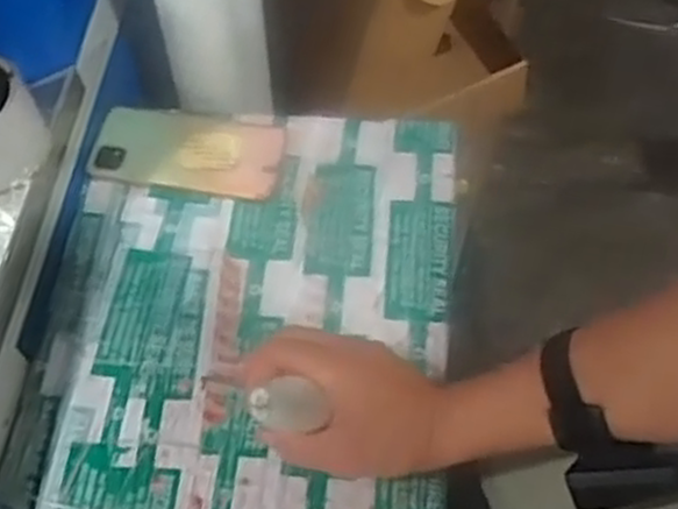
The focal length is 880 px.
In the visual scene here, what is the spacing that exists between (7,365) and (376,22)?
2.078ft

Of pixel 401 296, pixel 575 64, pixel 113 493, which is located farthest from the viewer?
pixel 575 64

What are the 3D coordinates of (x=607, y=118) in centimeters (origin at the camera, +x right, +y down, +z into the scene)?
(50.5, -25.6, 162.7)

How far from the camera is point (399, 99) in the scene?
1182 mm

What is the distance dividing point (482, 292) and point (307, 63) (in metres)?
0.52

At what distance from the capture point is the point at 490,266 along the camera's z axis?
1.46 meters

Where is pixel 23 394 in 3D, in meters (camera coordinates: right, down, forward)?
(-0.235, 0.103, 0.679)

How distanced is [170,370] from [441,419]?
21.7 cm

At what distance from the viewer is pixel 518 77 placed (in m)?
1.04

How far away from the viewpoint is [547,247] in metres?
1.47

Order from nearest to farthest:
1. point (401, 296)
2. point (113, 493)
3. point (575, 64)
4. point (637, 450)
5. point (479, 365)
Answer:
point (637, 450) → point (113, 493) → point (401, 296) → point (479, 365) → point (575, 64)

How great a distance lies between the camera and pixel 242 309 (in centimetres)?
70.7

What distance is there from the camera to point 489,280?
4.780 feet

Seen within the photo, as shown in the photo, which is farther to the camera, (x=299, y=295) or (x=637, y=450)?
(x=299, y=295)

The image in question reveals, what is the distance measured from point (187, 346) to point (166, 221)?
0.381 feet

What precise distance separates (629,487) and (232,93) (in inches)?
18.49

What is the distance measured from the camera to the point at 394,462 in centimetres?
59.5

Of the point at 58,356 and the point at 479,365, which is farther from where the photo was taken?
the point at 479,365

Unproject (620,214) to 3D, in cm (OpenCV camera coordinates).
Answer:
(48.2, -6.9, 149.8)

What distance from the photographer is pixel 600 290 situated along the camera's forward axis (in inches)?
57.44

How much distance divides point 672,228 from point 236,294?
100.5cm

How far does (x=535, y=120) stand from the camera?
1619mm

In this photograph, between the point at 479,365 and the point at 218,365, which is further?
the point at 479,365
